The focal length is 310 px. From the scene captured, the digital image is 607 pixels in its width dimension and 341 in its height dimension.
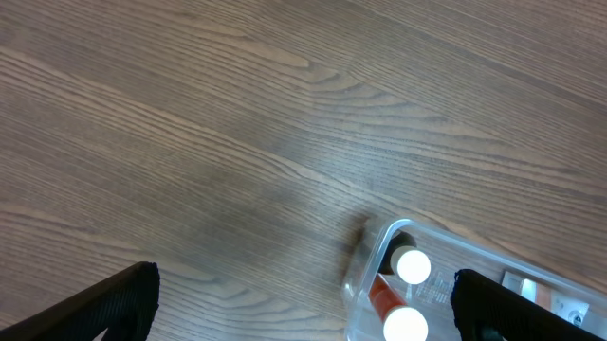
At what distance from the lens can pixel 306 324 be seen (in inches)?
14.55

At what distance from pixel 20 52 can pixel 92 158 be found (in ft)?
0.48

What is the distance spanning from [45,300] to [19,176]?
0.15 meters

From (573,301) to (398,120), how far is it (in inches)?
12.81

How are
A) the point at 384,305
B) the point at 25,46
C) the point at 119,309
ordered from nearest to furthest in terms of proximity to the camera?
the point at 119,309, the point at 384,305, the point at 25,46

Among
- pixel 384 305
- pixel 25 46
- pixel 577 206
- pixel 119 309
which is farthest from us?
pixel 577 206

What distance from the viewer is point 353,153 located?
37.7 cm

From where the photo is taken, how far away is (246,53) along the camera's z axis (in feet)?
1.22

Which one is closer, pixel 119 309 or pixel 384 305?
pixel 119 309

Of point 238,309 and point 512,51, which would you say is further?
point 512,51

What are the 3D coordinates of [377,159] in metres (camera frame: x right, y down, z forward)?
(0.088, -0.014, 0.379)

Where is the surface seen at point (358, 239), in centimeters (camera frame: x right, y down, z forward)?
(6.6, 8.3, 37.6)

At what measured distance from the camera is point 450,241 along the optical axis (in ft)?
1.26

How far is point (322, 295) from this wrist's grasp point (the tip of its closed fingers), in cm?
30.1

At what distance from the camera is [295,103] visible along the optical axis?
0.37m

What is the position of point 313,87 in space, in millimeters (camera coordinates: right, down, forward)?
(10, -102, 375)

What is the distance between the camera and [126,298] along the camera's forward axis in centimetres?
7.9

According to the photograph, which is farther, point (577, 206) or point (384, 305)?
point (577, 206)

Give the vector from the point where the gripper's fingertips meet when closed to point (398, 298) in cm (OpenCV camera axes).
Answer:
(8.3, 7.8, 17.2)

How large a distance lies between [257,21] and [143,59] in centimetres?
14.3

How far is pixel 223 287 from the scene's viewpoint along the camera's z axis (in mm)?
364

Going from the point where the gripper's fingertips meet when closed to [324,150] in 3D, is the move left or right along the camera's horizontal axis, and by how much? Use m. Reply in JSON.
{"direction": "right", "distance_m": 0.025}

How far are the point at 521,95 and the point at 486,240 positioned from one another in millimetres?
192

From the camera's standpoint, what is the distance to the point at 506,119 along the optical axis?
39.1 cm

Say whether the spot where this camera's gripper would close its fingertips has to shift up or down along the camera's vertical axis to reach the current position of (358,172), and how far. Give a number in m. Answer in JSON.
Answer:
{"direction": "up", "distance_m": 0.032}

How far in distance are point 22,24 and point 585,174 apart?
716 mm

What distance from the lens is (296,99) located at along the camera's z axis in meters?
0.37
